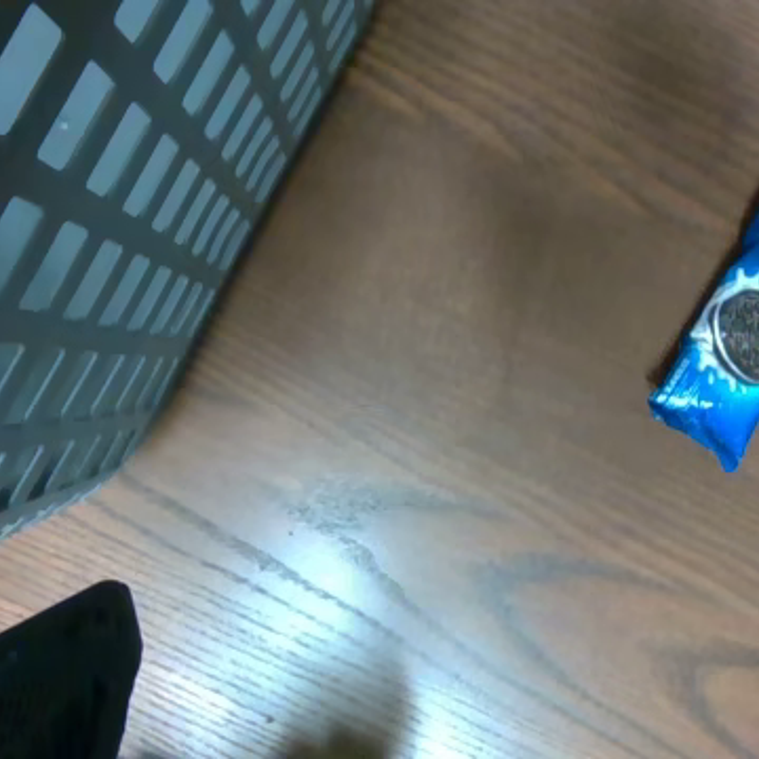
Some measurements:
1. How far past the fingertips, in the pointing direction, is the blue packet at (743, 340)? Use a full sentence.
The remaining forward travel before the fingers are even with the blue packet is 247 millimeters.
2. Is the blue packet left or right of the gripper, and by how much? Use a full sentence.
The sideways correction needed to align the end effector with the blue packet is 142 millimeters to the right.
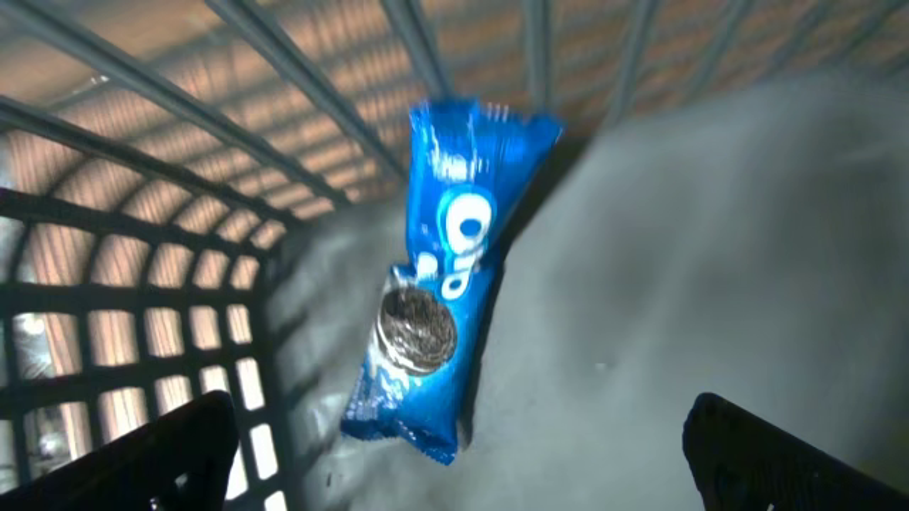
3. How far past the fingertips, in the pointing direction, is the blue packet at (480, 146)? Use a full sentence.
The remaining forward travel before the fingers are even with the blue packet is 103 millimeters.
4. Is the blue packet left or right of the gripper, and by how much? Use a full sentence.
The sideways correction needed to align the end effector with the blue packet is 9 millimeters to the right.
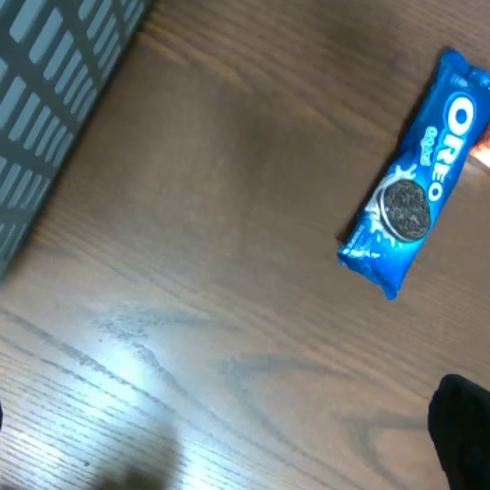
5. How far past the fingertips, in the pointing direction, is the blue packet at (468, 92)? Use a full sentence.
The remaining forward travel before the fingers are even with the blue packet is 299 millimeters.
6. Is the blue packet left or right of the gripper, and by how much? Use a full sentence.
The sideways correction needed to align the end effector with the blue packet is 202 millimeters to the right.
